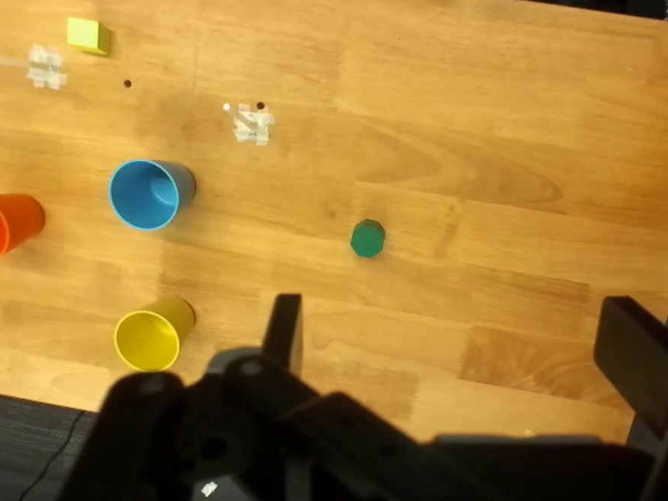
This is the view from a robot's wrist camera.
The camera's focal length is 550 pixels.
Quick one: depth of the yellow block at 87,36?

615 mm.

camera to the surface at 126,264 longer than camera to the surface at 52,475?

no

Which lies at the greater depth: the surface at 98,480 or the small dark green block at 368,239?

I think the small dark green block at 368,239.

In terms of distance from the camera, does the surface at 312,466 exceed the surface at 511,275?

no

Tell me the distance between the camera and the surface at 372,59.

About 621 mm.

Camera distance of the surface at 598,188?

635 mm from the camera.

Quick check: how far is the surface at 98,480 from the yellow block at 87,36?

Straight line: 641 mm.

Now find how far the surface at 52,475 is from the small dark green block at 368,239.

1544 mm

